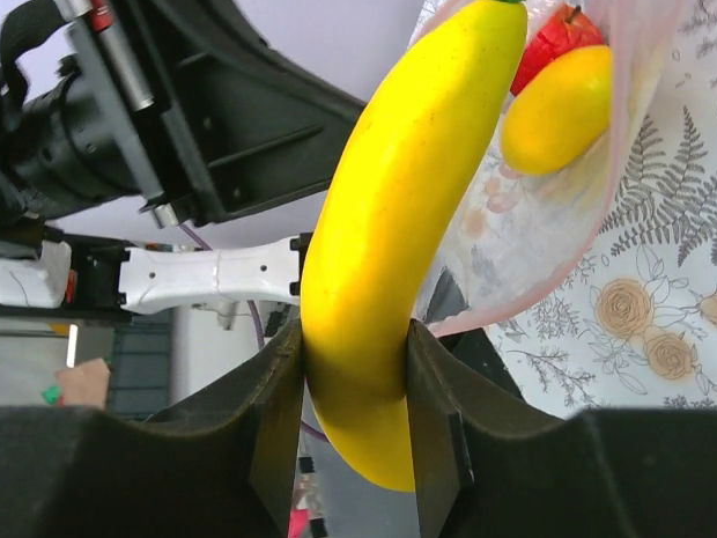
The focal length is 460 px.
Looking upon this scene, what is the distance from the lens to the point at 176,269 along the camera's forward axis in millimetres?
472

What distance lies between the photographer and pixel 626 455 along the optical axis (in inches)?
1.24

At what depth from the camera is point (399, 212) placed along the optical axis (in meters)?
0.11

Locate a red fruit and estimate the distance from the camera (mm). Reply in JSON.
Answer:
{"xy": [556, 36], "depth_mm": 303}

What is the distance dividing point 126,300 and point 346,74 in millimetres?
432

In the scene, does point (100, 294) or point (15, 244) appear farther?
point (100, 294)

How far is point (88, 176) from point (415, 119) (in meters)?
0.17

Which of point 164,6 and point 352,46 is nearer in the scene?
point 164,6

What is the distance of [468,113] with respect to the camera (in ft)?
0.34

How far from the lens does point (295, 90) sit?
172 millimetres

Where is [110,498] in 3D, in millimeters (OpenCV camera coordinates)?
(-21, 19, 38)

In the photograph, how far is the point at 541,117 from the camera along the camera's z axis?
28.2cm

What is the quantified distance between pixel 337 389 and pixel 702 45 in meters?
0.30

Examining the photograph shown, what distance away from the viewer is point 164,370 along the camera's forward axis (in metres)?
2.38

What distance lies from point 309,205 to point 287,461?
721 mm

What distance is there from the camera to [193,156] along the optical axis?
0.18 meters

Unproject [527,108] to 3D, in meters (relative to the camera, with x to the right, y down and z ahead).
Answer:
(0.108, -0.102, 0.287)

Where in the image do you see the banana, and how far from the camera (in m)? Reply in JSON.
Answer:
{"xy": [396, 220], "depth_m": 0.110}

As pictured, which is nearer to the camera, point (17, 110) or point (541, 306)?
point (17, 110)
